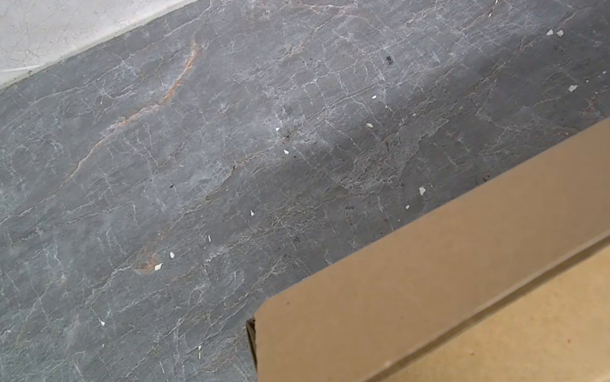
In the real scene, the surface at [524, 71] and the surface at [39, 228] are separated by 41.8 centimetres, point to point.
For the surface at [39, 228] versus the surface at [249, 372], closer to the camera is the surface at [249, 372].
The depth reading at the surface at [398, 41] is 33.3 centimetres.
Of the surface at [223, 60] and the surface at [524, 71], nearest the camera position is the surface at [524, 71].
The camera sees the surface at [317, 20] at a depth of 36.1 centimetres.
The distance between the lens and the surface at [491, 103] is 29.4 centimetres.
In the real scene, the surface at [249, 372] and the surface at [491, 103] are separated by 25.3 centimetres, point to point.
